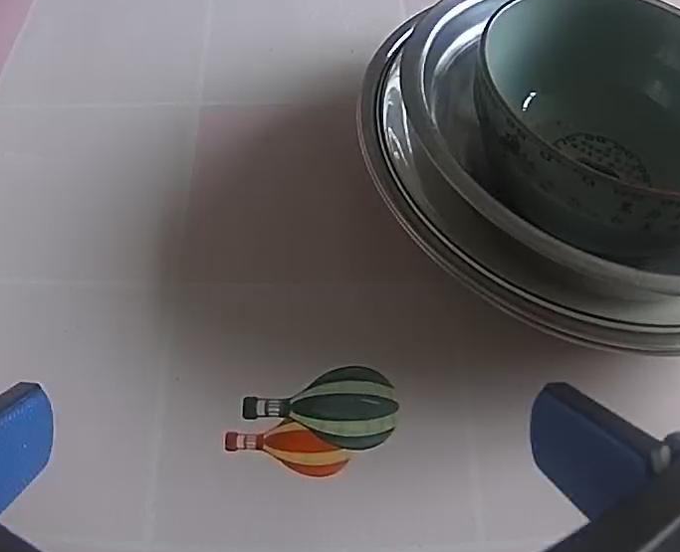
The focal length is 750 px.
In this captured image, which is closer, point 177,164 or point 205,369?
point 205,369

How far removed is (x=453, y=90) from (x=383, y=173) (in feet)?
0.140

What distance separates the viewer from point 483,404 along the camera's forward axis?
0.250 meters

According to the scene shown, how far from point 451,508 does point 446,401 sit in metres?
0.039

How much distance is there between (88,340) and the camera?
0.255 metres

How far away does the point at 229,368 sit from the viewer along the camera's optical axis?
25.3cm

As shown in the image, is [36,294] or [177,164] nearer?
[36,294]

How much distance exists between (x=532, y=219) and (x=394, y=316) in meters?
0.062

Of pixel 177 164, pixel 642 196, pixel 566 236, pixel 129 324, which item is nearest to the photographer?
pixel 642 196

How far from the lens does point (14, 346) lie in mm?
251

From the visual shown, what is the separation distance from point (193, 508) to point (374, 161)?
133 mm

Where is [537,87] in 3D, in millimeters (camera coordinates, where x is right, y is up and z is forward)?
(81, 76, 288)

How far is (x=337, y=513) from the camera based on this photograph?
226mm

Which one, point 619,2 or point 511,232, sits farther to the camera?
point 619,2

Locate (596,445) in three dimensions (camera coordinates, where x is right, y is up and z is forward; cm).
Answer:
(4.2, -2.8, 11.5)

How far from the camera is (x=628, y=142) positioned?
0.950ft

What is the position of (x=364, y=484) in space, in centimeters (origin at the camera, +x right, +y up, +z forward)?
(0.8, -6.7, 23.2)

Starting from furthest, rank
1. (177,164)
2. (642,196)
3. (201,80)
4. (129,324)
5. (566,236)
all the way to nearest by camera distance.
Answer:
(201,80) > (177,164) > (129,324) > (566,236) > (642,196)

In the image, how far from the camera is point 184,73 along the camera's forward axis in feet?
1.115

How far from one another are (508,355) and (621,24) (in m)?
0.146

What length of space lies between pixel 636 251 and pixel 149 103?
220 millimetres

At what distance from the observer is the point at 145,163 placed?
30.5cm

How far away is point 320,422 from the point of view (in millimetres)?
243
